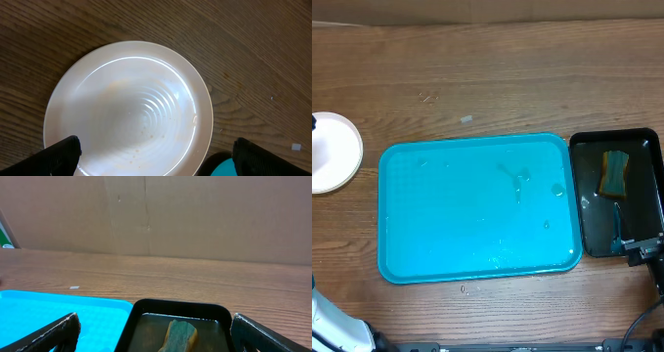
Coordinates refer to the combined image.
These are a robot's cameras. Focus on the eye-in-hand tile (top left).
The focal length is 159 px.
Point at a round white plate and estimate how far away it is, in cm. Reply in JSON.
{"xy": [131, 98], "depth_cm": 19.1}
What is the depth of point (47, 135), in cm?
15.3
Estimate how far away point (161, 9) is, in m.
0.212
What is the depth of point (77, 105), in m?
0.172
